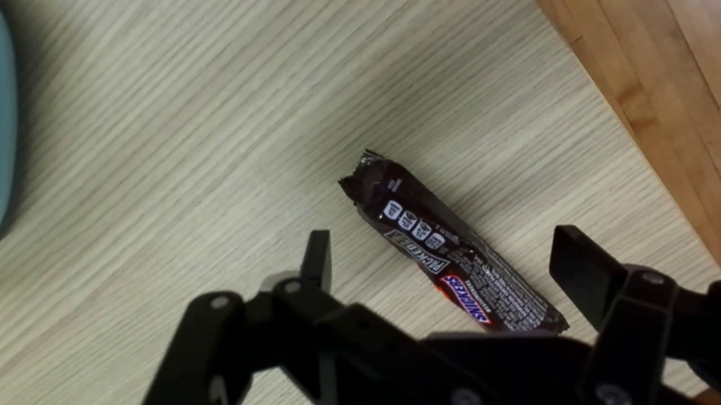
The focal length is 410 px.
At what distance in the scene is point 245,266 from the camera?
0.746 ft

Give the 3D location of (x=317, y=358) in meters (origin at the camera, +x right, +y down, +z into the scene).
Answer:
(-0.011, 0.039, 0.100)

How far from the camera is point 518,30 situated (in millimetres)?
198

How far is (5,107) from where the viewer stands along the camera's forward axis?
0.186 metres

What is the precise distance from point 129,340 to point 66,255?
59 millimetres

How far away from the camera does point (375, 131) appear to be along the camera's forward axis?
210mm

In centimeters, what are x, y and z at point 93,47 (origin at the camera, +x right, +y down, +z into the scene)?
(-13.1, -7.3, 20.0)

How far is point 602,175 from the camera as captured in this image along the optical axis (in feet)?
0.705

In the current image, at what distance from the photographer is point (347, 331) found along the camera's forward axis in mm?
88

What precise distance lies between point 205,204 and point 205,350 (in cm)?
14.4

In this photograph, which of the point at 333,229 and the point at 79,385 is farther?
the point at 79,385

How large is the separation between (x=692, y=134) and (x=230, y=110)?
4.031 feet

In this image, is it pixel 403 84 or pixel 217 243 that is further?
pixel 217 243

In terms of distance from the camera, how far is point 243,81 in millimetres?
204

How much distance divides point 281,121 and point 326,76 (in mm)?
32

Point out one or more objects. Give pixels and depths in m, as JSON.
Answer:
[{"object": "candy bar", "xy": [450, 248], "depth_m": 0.199}]

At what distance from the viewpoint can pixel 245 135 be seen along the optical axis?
0.689 ft

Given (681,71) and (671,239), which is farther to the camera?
(681,71)
